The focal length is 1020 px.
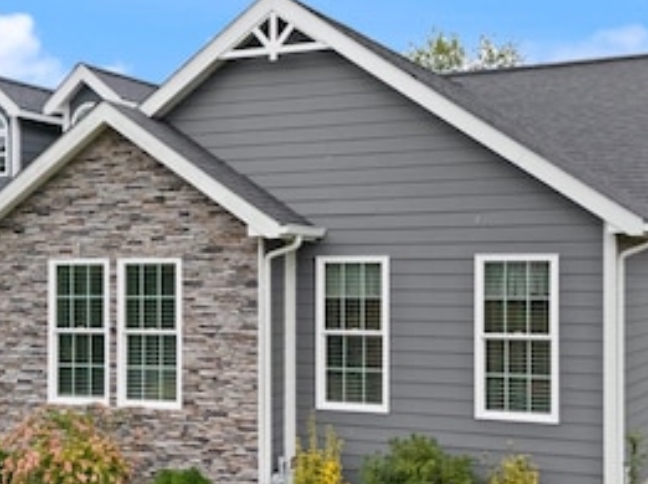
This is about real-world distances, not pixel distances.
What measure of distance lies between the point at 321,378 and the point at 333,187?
226cm

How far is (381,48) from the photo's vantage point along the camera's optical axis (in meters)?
12.4

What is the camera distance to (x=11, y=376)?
41.8 ft

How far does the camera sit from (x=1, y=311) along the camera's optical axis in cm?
1284

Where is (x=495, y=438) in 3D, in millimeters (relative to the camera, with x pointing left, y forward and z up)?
(-1837, 11147, -2128)

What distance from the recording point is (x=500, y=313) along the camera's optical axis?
11239mm

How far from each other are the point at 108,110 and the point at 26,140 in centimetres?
590

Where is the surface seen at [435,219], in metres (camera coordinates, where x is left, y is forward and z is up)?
(-1.23, 11.61, 0.24)

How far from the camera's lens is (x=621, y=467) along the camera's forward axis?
1069 centimetres

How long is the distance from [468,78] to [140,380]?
8.36 meters

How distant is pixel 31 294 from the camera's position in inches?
500

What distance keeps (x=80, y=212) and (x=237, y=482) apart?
12.5 ft

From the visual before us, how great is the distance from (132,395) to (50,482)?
1.51m

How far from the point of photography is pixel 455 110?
36.8ft

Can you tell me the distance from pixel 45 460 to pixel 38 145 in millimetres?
7817

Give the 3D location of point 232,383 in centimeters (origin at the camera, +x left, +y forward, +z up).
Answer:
(106, 1163, -162)

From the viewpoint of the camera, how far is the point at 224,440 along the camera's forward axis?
11.7 metres

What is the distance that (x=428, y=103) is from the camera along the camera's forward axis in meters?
11.5
